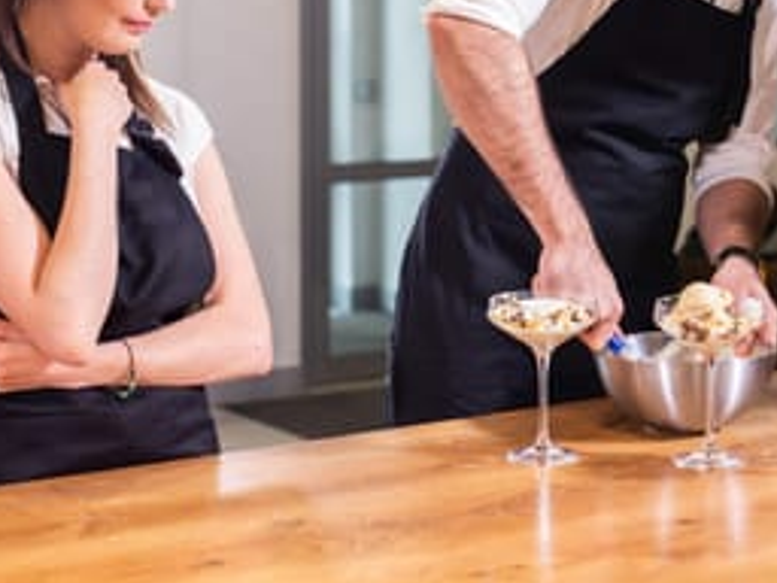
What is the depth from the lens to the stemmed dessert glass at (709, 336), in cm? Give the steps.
Edge pixels: (699, 282), (699, 471)
Actual size across the line of sight ≈ 21.7 cm
Size in the image = 471 - 282 = 189 px
Focal length ≈ 2180 px
Distance from the camera = focal length * actual size / size in the image = 2180 * 21.7 / 189 = 250.3 cm
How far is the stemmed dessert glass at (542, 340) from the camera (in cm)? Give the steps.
Edge pixels: (540, 296), (523, 463)
Actual size across the line of sight ≈ 19.1 cm
Size in the image = sqrt((540 - 523)^2 + (463 - 296)^2) = 168 px
Distance from the camera = focal length * actual size / size in the image = 2180 * 19.1 / 168 = 247.8 cm
